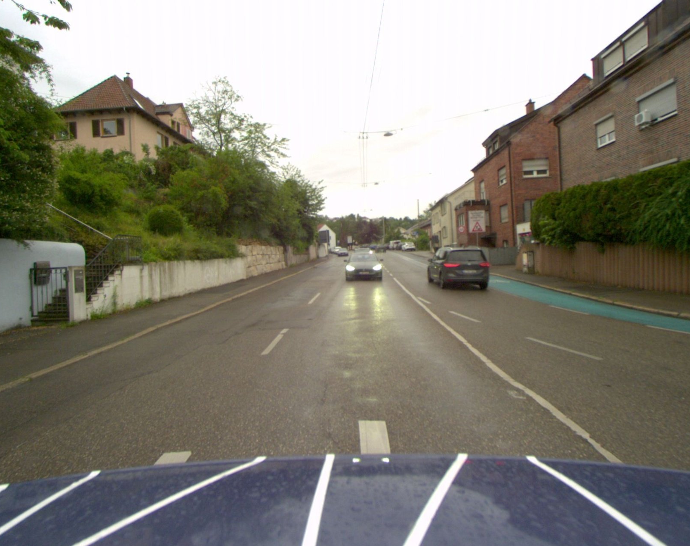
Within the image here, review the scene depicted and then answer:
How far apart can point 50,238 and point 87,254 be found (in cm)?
199

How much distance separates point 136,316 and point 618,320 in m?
13.0

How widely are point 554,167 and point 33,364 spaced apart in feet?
98.8

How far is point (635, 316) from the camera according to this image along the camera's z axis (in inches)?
404

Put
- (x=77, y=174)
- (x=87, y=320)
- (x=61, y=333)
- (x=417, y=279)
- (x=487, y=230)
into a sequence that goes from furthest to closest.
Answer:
(x=487, y=230), (x=417, y=279), (x=77, y=174), (x=87, y=320), (x=61, y=333)

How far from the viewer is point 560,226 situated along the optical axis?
16.8 meters

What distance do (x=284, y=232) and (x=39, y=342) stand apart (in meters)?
31.2

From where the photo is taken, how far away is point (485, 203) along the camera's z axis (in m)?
33.4

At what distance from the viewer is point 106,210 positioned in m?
14.6

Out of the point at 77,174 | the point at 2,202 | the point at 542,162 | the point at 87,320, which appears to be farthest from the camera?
the point at 542,162

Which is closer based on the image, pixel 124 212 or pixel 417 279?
pixel 124 212

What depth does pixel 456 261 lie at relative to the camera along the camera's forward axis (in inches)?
556

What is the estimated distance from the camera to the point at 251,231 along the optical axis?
28.4 meters

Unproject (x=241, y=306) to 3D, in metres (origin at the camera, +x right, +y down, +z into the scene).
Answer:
(-3.67, 1.15, 13.72)

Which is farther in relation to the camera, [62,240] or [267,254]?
[267,254]

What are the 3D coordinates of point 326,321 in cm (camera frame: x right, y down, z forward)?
(-50, 119, 990)

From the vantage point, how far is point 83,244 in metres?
12.6

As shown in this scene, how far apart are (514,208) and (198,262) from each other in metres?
22.0

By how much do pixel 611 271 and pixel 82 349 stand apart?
652 inches

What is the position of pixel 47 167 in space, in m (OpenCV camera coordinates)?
(-6.96, -2.46, 8.79)

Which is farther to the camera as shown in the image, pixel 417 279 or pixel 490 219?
pixel 490 219

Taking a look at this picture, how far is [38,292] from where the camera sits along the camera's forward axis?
9.97 metres

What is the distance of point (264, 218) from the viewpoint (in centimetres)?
3245
